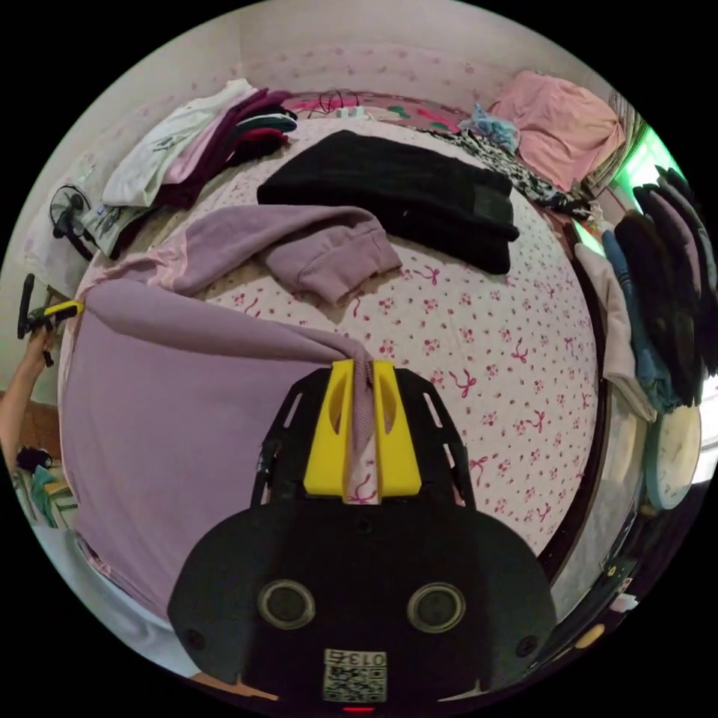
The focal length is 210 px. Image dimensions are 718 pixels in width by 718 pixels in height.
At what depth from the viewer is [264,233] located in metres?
0.180

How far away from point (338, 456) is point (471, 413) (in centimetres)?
15.8

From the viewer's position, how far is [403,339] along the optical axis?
192 millimetres

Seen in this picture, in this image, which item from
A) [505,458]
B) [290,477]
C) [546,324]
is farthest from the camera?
[546,324]

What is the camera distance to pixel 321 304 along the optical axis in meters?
0.197

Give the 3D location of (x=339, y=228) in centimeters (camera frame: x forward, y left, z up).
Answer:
(18.9, 2.2, 14.2)

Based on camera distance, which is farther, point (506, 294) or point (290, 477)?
point (506, 294)

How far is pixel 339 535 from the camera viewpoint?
0.043m

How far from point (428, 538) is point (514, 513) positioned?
220mm

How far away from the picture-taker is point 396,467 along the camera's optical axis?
0.214ft

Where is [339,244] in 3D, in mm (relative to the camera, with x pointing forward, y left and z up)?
(186, 21, 120)

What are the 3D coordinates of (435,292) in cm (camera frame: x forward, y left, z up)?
(20.5, -7.9, 7.8)

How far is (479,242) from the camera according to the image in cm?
18.7

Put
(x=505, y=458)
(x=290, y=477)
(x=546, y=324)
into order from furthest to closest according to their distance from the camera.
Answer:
1. (x=546, y=324)
2. (x=505, y=458)
3. (x=290, y=477)

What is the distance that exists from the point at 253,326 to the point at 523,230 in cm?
42.8

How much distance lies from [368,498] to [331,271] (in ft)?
0.675

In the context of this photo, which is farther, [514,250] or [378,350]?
[514,250]

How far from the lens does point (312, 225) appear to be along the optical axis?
18.6 cm

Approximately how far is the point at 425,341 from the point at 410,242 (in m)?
0.125

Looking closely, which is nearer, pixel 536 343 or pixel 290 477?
pixel 290 477

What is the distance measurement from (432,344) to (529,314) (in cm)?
14.9

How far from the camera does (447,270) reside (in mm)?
213

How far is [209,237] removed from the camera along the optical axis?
0.195m
